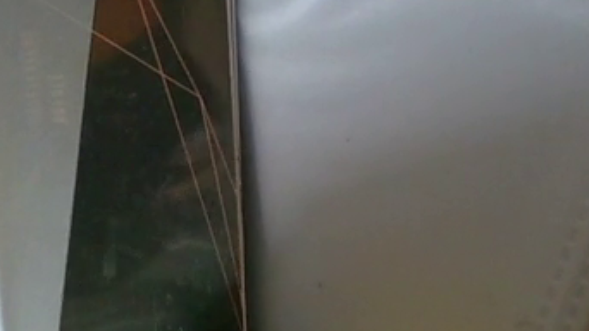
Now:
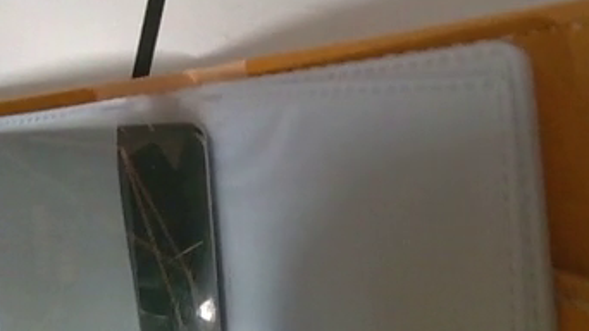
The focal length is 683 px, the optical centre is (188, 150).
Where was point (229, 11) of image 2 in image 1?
out of view
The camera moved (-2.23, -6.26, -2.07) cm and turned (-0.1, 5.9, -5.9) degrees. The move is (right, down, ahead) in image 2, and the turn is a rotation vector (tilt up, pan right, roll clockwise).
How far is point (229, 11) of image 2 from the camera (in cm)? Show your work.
Match in image 1: out of view, so can't triangulate
Estimated depth ≈ 12.5 cm
